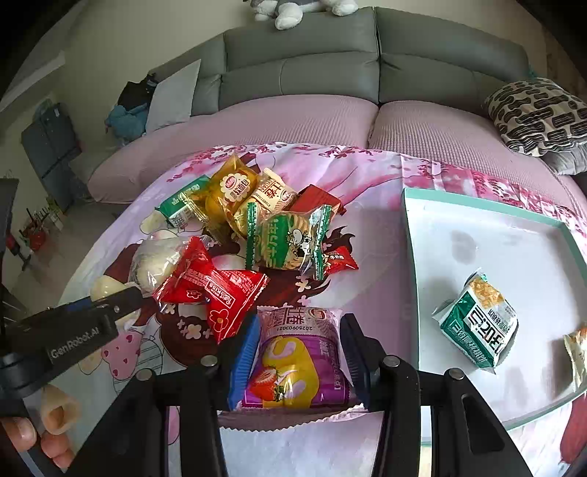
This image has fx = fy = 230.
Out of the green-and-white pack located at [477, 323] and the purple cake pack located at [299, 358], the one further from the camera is the green-and-white pack.
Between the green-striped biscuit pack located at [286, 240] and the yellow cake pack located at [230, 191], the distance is 10 centimeters.
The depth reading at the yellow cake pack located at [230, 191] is 24 centimeters.
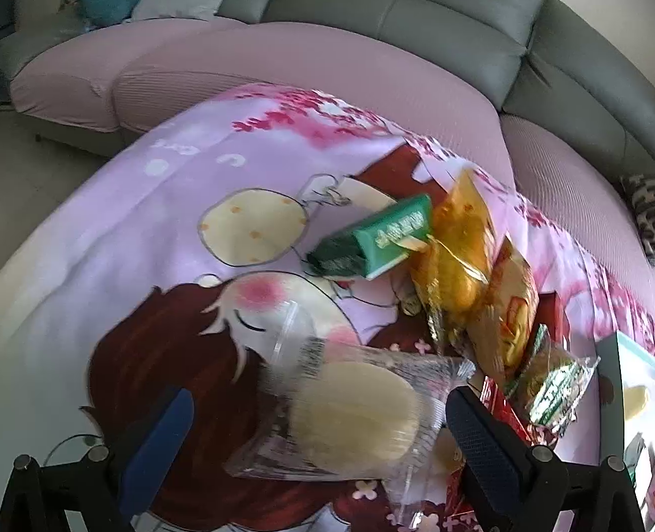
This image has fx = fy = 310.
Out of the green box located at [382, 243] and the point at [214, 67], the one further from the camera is the point at [214, 67].
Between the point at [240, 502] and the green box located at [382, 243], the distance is 14 centimeters.
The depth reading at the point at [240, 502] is 10 centimeters.
